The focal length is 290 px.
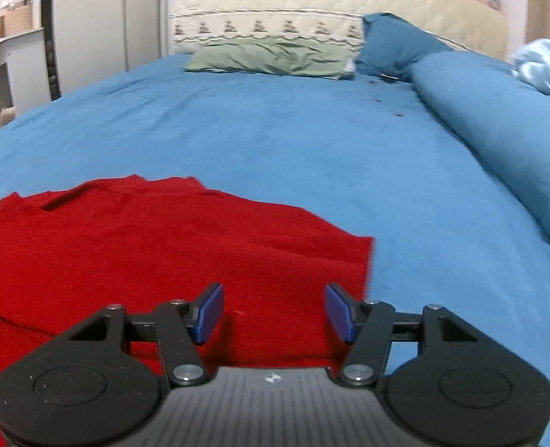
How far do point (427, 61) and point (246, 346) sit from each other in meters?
0.902

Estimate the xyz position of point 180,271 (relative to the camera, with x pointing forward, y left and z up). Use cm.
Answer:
(17.4, 5.9, -3.0)

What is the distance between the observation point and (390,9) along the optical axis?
97.0 centimetres

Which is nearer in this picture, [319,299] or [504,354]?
[504,354]

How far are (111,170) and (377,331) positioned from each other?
37.6 cm

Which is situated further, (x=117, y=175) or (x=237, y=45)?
(x=237, y=45)

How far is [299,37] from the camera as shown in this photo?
1.098 meters

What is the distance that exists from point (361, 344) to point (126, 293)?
5.69 inches

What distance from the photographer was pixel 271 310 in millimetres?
154

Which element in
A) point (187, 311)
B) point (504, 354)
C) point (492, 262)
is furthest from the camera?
point (492, 262)

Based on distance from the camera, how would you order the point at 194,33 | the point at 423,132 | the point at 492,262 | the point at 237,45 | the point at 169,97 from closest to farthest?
1. the point at 492,262
2. the point at 423,132
3. the point at 169,97
4. the point at 237,45
5. the point at 194,33

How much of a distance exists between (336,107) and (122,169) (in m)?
0.451

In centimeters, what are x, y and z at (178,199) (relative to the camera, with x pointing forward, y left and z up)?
(25.5, 8.8, 2.2)

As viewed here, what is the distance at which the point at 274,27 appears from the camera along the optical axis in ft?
3.588

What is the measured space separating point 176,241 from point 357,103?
1.970 ft

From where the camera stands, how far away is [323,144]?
402 millimetres

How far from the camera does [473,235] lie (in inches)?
9.13

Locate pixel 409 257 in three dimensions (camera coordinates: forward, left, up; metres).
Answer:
(0.215, -0.109, -0.027)

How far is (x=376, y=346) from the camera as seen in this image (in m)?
0.071

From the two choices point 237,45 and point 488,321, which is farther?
point 237,45

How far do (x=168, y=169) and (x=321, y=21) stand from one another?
3.756 ft

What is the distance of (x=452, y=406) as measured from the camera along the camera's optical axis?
0.138 ft

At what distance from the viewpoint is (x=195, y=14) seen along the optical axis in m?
1.109
